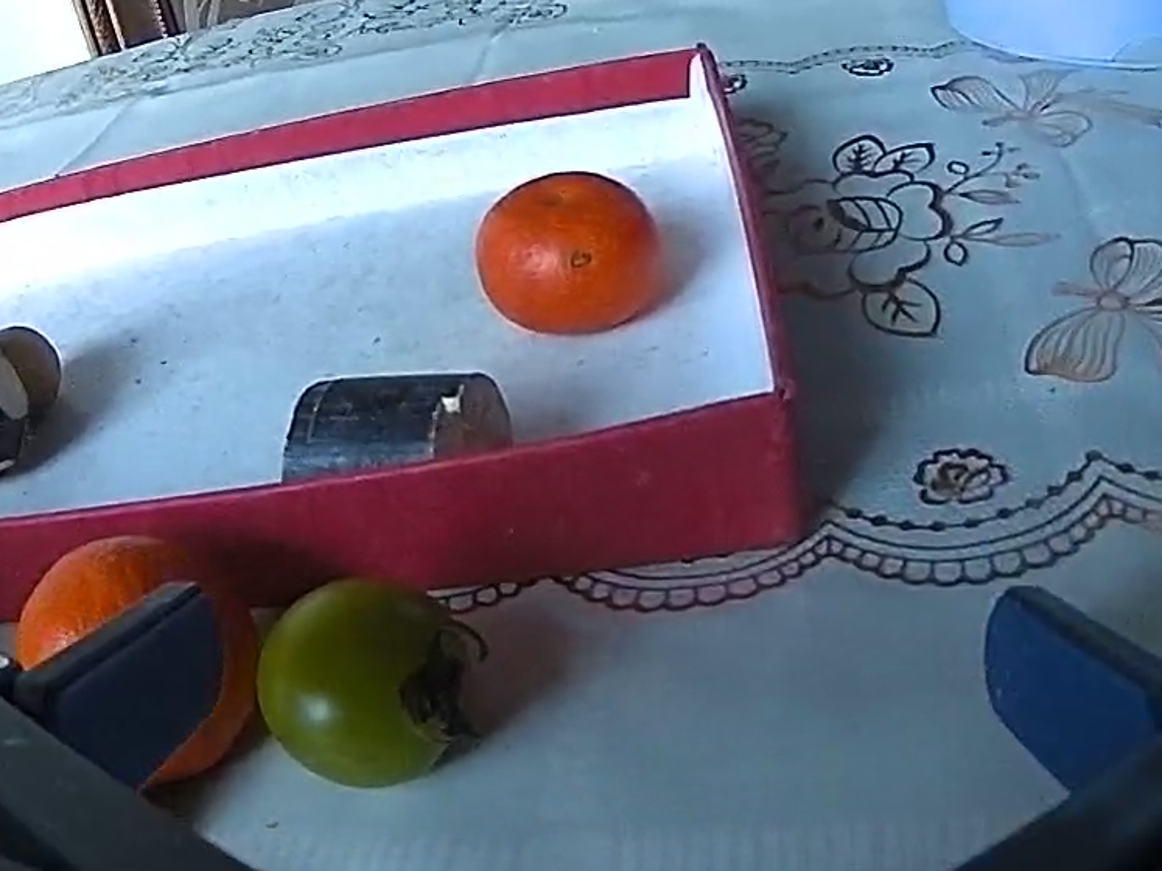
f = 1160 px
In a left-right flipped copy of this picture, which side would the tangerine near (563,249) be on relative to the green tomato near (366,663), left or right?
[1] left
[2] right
1
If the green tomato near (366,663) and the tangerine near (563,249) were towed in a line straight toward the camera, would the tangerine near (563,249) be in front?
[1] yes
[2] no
2
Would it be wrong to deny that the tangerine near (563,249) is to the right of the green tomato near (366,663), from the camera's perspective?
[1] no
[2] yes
2
